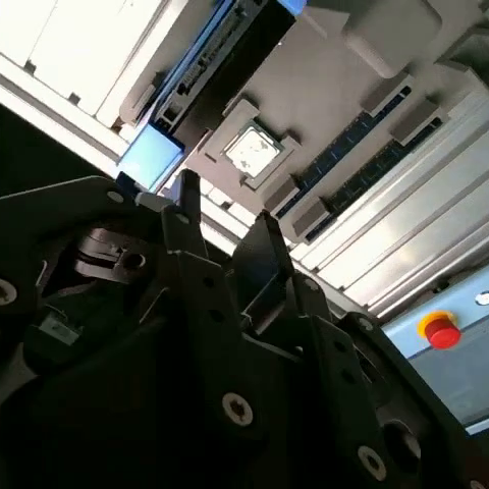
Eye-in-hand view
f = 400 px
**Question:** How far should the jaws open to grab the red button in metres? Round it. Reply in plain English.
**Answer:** The red button is roughly 0.03 meters across.

